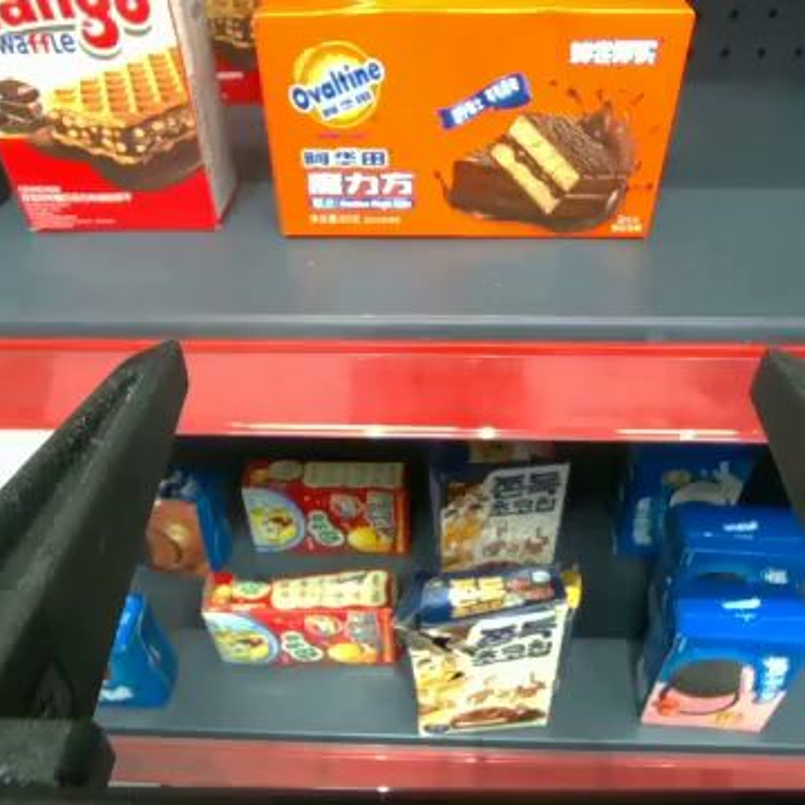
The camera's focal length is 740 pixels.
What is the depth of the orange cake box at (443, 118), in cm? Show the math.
True size: about 17.0 cm
Opposite edges: (267, 118), (671, 118)
Apparent size = 671 - 267 = 404 px
Distance = focal length * true size / apparent size = 740 * 17.0 / 404 = 31.1 cm
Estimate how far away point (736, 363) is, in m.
0.292
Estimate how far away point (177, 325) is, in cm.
30.5
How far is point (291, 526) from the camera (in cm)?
65.4
